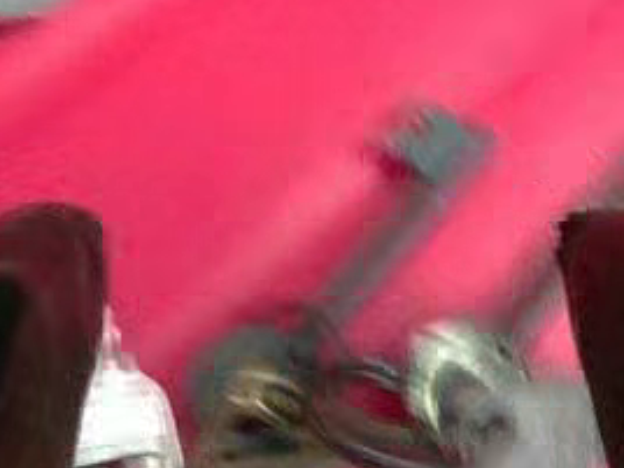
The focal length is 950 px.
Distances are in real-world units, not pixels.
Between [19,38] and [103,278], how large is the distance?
0.196ft

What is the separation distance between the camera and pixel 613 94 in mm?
172

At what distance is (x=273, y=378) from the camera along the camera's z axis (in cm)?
13.9

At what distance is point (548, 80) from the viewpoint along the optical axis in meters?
0.17

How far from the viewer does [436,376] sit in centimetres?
14.4

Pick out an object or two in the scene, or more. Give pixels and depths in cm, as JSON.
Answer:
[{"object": "keys", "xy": [336, 406], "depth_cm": 13.8}]

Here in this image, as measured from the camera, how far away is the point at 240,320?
0.14 meters

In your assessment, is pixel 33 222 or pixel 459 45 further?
pixel 459 45

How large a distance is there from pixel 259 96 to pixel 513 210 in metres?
0.05

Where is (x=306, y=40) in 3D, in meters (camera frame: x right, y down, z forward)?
(-0.001, -0.033, 0.156)

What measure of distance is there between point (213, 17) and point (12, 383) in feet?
0.32

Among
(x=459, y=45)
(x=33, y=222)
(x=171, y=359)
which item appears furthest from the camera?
(x=459, y=45)

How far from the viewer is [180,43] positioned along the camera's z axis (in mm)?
150

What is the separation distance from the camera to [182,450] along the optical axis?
0.13m

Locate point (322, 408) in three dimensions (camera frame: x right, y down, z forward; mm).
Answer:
(1, 25, 138)

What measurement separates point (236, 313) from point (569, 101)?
7.3 centimetres

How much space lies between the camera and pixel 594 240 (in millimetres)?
96
